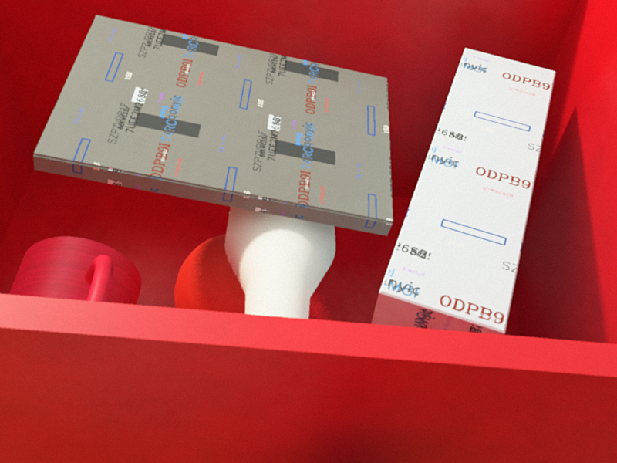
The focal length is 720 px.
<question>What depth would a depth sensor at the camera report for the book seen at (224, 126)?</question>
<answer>15.2 inches.</answer>
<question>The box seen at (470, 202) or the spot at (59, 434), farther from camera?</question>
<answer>The box seen at (470, 202).</answer>
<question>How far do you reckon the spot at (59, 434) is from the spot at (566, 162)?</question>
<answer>13.0 inches.</answer>
